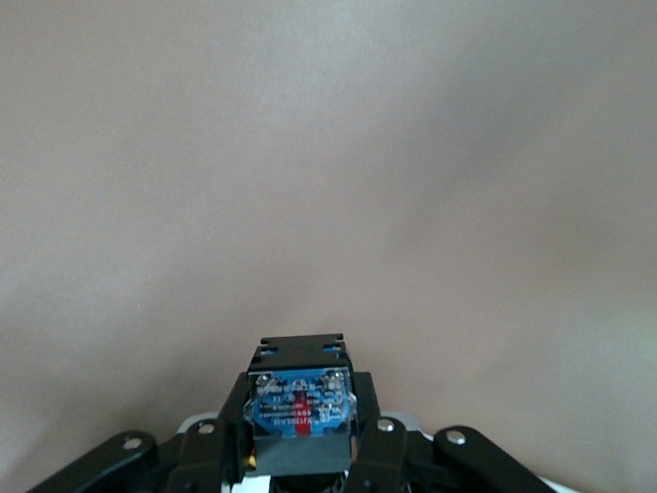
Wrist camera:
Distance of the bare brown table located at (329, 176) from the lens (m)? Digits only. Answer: 0.353
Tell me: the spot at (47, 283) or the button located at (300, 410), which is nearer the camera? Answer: button located at (300, 410)
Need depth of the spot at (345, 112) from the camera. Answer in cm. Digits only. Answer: 34.6
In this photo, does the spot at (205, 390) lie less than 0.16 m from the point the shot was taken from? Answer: no
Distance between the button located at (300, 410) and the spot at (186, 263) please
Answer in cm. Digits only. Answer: 25.6
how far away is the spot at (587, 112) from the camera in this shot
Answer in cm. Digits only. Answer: 38.3
